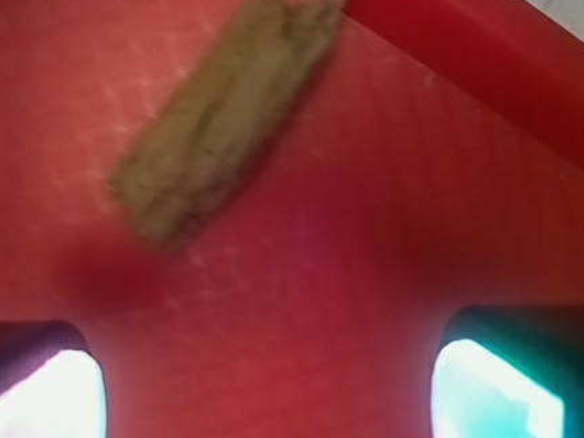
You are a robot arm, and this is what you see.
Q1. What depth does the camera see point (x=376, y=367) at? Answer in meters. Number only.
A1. 0.119

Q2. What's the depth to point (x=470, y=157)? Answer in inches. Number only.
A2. 4.5

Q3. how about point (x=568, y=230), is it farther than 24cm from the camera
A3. No.

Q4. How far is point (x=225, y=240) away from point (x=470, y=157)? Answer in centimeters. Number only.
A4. 6.5

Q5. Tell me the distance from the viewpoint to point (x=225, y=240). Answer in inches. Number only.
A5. 4.2

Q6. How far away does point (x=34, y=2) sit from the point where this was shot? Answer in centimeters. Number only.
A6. 9.2

